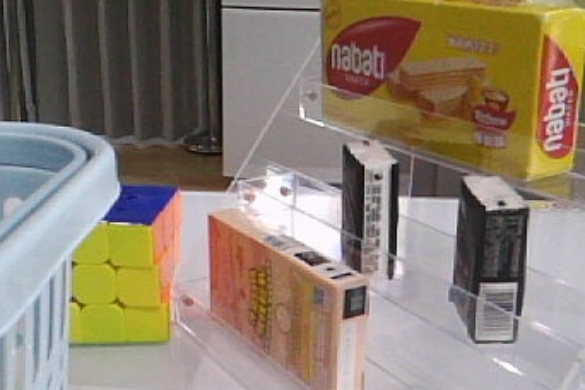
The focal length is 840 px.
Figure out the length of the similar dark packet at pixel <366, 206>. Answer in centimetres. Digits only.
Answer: 8.0
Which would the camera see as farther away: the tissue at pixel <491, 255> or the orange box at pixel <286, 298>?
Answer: orange box
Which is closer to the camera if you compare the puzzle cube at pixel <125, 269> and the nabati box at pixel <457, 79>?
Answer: nabati box
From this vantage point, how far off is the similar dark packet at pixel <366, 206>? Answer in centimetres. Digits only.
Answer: 48.9
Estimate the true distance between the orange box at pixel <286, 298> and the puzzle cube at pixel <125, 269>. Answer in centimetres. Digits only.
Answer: 11.8
